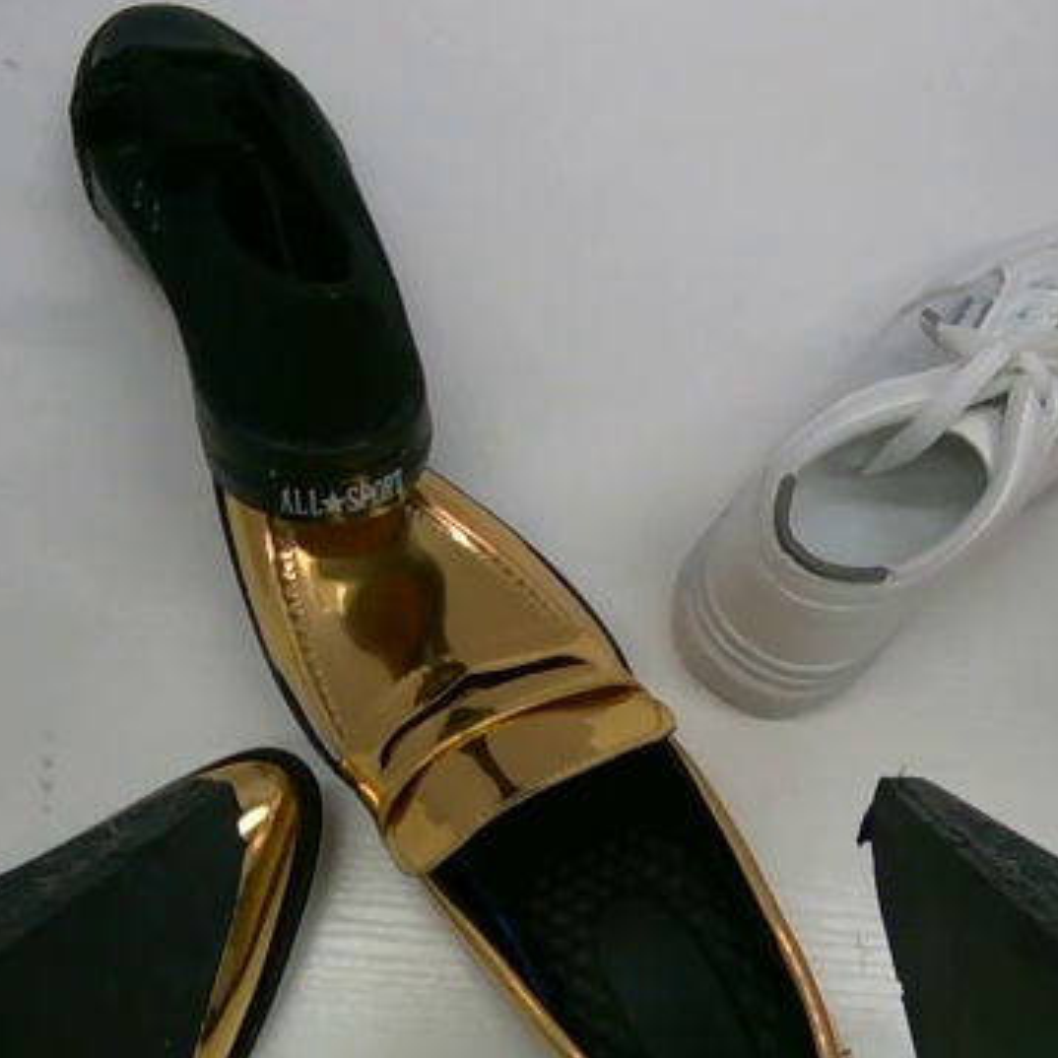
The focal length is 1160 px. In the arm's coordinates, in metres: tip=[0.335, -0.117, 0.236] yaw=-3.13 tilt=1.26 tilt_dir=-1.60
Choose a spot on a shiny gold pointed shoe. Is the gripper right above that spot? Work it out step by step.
Shiny gold pointed shoe: at (521, 775)
Spot straight below the gripper: (517, 957)
Gap right in the picture: about 0.001 m
Gap up in the picture: about 0.044 m
Picture right, in the arm's axes = (cos(yaw), sin(yaw)) = (cos(-3.13), sin(-3.13)) = (-1.000, -0.012)
Picture up, in the arm's axes = (-sin(yaw), cos(yaw)) = (0.012, -1.000)
Move = gap right * picture right + gap up * picture up = 0.001 * (-1.000, -0.012) + 0.044 * (0.012, -1.000) = (0.000, -0.044) m
New position = tip + move = (0.335, -0.117) + (0.000, -0.044) = (0.335, -0.161) m
Length of the move = sqrt(0.000^2 + (-0.044)^2) = 0.044 m
Lined up (within 0.02 m)? 0.044 >= 0.02, so no
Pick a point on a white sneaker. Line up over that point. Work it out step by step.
White sneaker: at (1021, 364)
Spot straight below the gripper: (517, 957)
Gap right in the picture: about 0.147 m
Gap up in the picture: about 0.171 m
Picture right, in the arm's axes = (cos(yaw), sin(yaw)) = (cos(-3.13), sin(-3.13)) = (-1.000, -0.012)
Picture up, in the arm's axes = (-sin(yaw), cos(yaw)) = (0.012, -1.000)
Move = gap right * picture right + gap up * picture up = 0.147 * (-1.000, -0.012) + 0.171 * (0.012, -1.000) = (-0.145, -0.173) m
New position = tip + move = (0.335, -0.117) + (-0.145, -0.173) = (0.190, -0.290) m
Length of the move = sqrt((-0.145)^2 + (-0.173)^2) = 0.226 m
Already lined up (within 0.02 m)? 0.226 >= 0.02, so no
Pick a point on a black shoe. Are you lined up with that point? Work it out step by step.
Black shoe: at (214, 164)
Spot straight below the gripper: (517, 957)
Gap right in the picture: about -0.090 m
Gap up in the picture: about 0.212 m
Picture right, in the arm's axes = (cos(yaw), sin(yaw)) = (cos(-3.13), sin(-3.13)) = (-1.000, -0.012)
Picture up, in the arm's axes = (-sin(yaw), cos(yaw)) = (0.012, -1.000)
Move = gap right * picture right + gap up * picture up = -0.090 * (-1.000, -0.012) + 0.212 * (0.012, -1.000) = (0.093, -0.211) m
New position = tip + move = (0.335, -0.117) + (0.093, -0.211) = (0.428, -0.328) m
Length of the move = sqrt(0.093^2 + (-0.211)^2) = 0.231 m
Lined up (within 0.02 m)? 0.231 >= 0.02, so no
